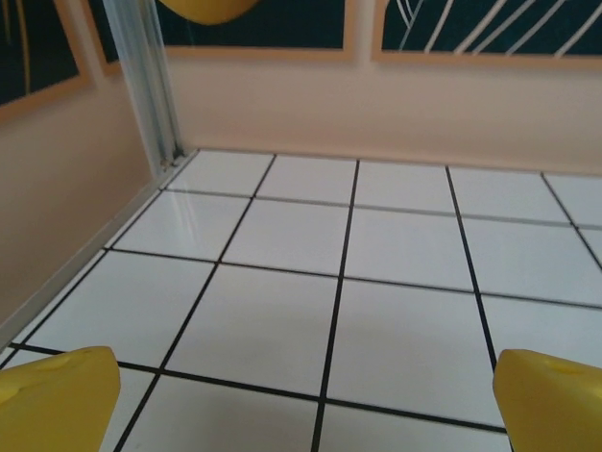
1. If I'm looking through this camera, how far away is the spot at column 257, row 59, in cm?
It's roughly 44 centimeters from the lens.
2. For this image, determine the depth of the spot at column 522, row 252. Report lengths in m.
Roughly 0.31 meters from the viewpoint.
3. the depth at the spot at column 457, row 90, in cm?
Around 42 centimeters.
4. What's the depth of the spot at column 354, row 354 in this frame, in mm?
236 millimeters.
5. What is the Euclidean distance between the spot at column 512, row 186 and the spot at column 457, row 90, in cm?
Just about 12 centimeters.
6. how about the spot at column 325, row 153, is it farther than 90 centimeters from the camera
Nope.
